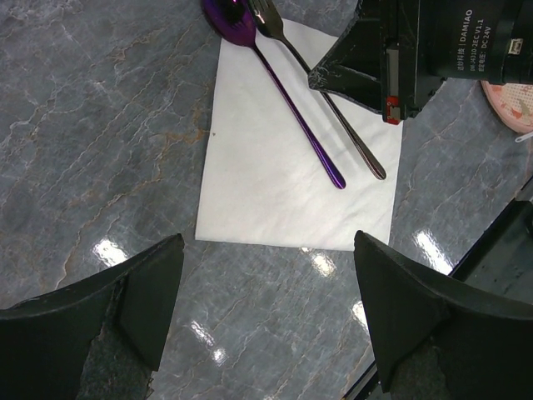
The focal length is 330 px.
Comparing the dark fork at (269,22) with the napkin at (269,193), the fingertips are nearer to the napkin.
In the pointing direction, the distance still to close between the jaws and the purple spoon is eight inches.
